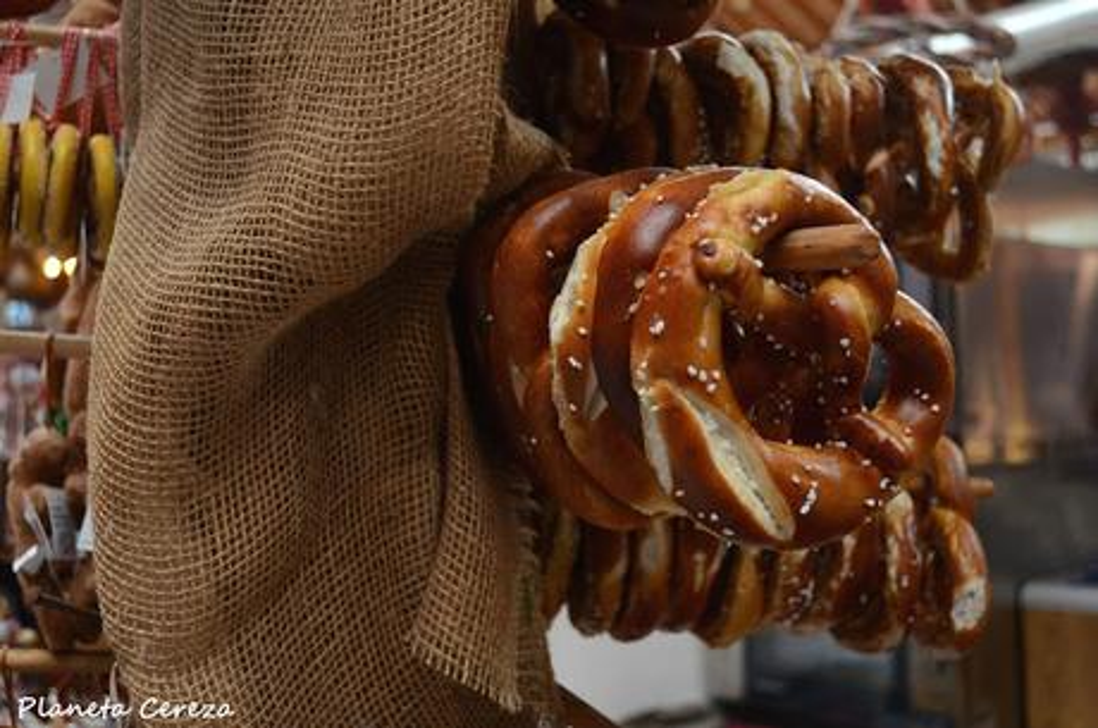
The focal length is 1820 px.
please estimate depth for the pretzel near (702, 390)
Roughly is fine. Write numbers in words.
seventy-five centimetres
Could you estimate how far the spot at (46, 590) is from the camera? Roughly is fine. Write numbers in words.
one hundred centimetres
Camera-to-spot at (590, 574) range? Roughly is fine. Write numbers in words.
one hundred centimetres
how far apart the spot at (590, 574) and the pretzel near (702, 390)
Roughly is fine. Write numbers in words.
twenty-seven centimetres
Let me know the depth of the spot at (428, 5). Roughly is fine. Write numbers in words.
eighty-two centimetres
What's the distance to the spot at (211, 60) from the camera position? Roughly is fine. Write numbers in words.
eighty-five centimetres
